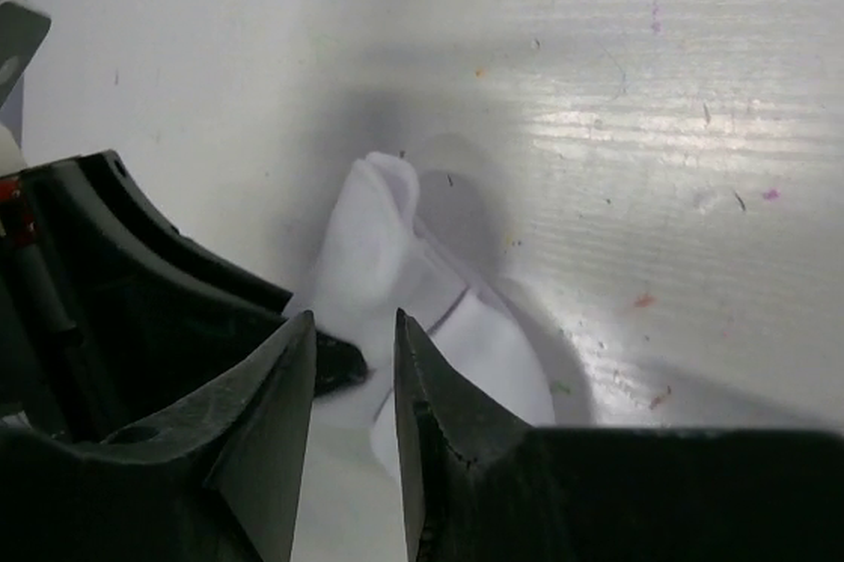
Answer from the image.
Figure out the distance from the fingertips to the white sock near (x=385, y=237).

4.4 cm

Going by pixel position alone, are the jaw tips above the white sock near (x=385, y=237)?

no

